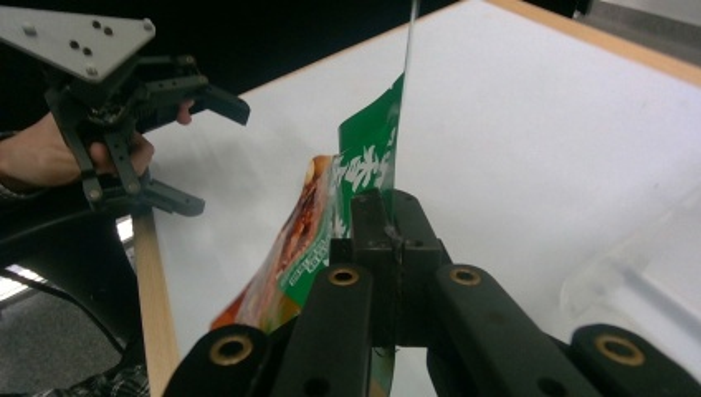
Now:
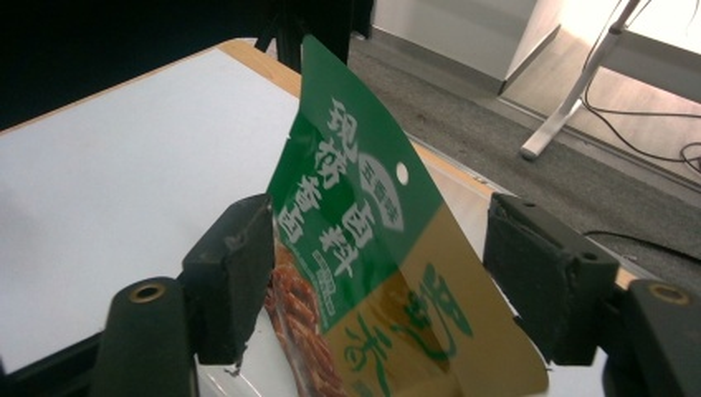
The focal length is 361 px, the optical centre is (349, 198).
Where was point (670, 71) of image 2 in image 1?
out of view
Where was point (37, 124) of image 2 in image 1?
[311, 70]
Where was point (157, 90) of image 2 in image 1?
[420, 38]
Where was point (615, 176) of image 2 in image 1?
out of view
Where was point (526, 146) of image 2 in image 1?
out of view
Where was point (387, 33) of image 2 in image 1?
[616, 6]
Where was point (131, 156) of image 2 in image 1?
[404, 101]
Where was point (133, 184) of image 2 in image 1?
[411, 129]
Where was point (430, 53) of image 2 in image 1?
[683, 26]
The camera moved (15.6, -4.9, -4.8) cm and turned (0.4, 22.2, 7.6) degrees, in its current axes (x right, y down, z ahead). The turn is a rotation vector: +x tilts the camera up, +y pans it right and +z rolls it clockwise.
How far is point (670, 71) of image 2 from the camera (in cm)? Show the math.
Same point in image 1: out of view, so can't triangulate
Estimated depth ≈ 123.1 cm
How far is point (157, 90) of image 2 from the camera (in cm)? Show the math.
Same point in image 1: (420, 38)
Lens distortion: small
Without the rotation = (420, 38) rotated by (-0.4, -22.2, -7.6) degrees = (257, 41)
Parallax in x = 257 − 157 = 100 px
Pixels from centre = 257 − 349 = -92 px
Depth = (focal length × move right − pixels from centre × move ahead) ÷ parallax = (361 × 15.6 − (-92) × (-4.8)) ÷ 100 = (5631.6 − 441.6) ÷ 100 = 5190 ÷ 100 = 51.9 cm
